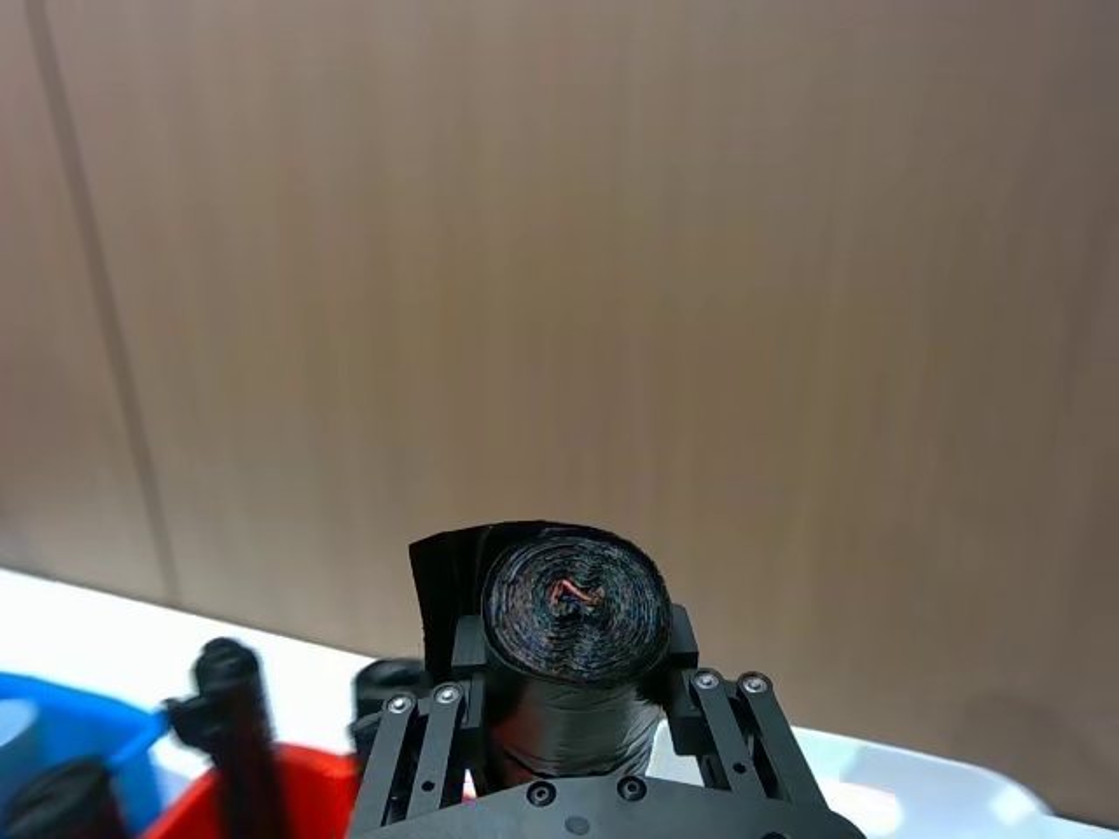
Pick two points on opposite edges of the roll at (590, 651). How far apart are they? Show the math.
Actual size ≈ 3.5 cm
Endpoints: (491, 657), (667, 647)
Size in pixels = √((667 - 491)² + (657 - 647)²) = 176 px
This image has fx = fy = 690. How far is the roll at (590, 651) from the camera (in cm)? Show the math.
Depth = focal length · actual size / size in pixels = 690 · 3.5 / 176 = 13.7 cm
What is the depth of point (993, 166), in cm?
34.1
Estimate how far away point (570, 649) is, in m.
0.134
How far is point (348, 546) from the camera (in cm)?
56.6
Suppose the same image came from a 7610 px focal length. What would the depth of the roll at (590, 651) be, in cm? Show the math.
Depth = focal length · actual size / size in pixels = 7610 · 3.5 / 176 = 151.3 cm
